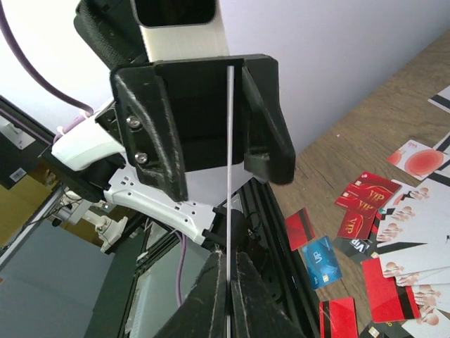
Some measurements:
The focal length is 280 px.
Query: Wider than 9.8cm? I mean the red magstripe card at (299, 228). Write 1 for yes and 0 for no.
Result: 0
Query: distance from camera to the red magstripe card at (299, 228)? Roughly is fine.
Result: Around 54cm.
